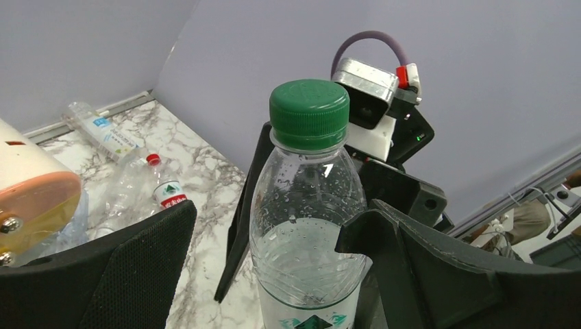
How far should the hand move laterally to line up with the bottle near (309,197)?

1.4 centimeters right

